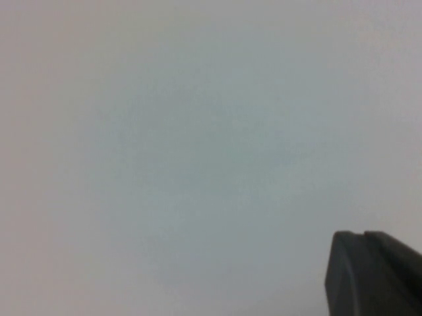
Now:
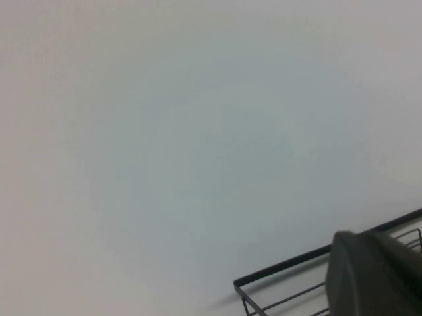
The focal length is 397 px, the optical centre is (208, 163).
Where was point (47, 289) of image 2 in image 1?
out of view
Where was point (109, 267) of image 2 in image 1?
out of view
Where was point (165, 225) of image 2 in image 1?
out of view
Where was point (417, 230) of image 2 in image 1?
out of view
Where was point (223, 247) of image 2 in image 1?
out of view
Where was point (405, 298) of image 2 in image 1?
on the gripper
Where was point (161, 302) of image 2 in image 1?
out of view
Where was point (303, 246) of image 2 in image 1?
out of view
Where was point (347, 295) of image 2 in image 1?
on the gripper
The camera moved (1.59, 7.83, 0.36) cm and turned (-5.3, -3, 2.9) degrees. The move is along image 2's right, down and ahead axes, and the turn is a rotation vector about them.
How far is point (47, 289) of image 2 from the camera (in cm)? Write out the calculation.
In image 1: out of view, so can't triangulate
Depth ~ 52.7 cm
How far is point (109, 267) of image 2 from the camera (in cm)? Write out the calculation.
In image 1: out of view, so can't triangulate
Depth ~ 54.4 cm
